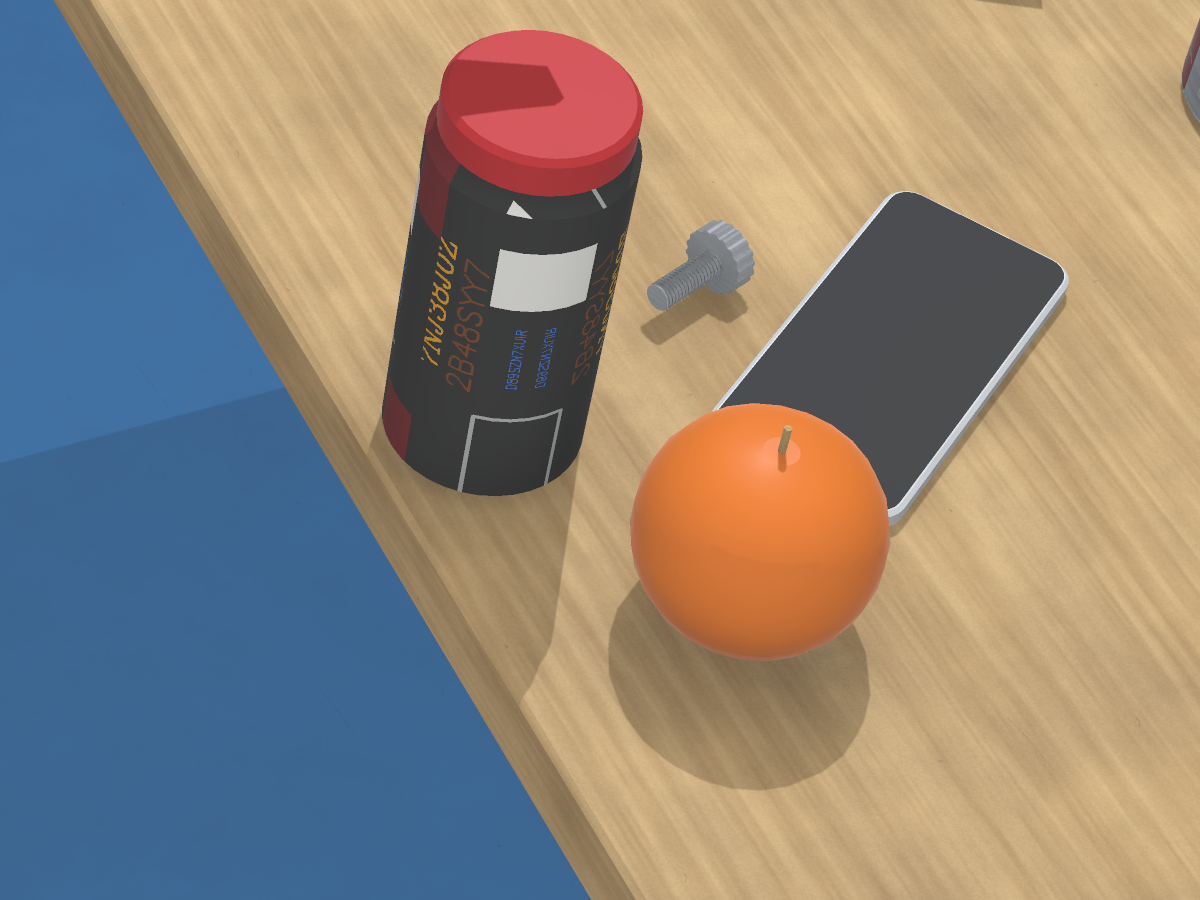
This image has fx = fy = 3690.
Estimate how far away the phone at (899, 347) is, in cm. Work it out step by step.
Actual span ~ 7.2 cm
Endpoints: (814, 285), (981, 408)
Apparent span = sqrt((981 - 814)**2 + (408 - 285)**2) = 207 px
Depth = focal length * actual span / apparent span = 3690 * 7.2 / 207 = 128.3 cm
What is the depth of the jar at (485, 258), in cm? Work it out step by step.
Actual span ~ 6.4 cm
Endpoints: (407, 245), (616, 280)
Apparent span = sqrt((616 - 407)**2 + (280 - 245)**2) = 212 px
Depth = focal length * actual span / apparent span = 3690 * 6.4 / 212 = 111.4 cm
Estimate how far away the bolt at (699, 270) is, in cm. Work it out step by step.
Actual span ~ 3.9 cm
Endpoints: (651, 303), (745, 240)
Apparent span = sqrt((745 - 651)**2 + (303 - 240)**2) = 113 px
Depth = focal length * actual span / apparent span = 3690 * 3.9 / 113 = 127.4 cm
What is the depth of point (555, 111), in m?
1.075
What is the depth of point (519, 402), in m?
1.130
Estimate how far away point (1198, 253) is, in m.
1.296
